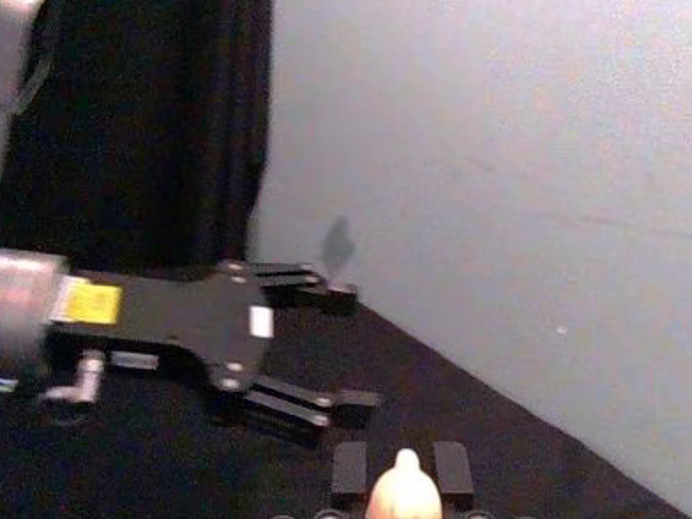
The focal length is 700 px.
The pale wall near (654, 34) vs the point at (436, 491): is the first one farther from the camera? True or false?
true
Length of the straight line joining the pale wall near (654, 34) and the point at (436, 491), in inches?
16.2 inches
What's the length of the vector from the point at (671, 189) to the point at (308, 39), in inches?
20.3 inches
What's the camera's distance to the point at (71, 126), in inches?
34.4 inches
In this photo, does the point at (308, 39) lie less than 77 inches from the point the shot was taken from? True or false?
true
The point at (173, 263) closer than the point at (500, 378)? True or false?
false
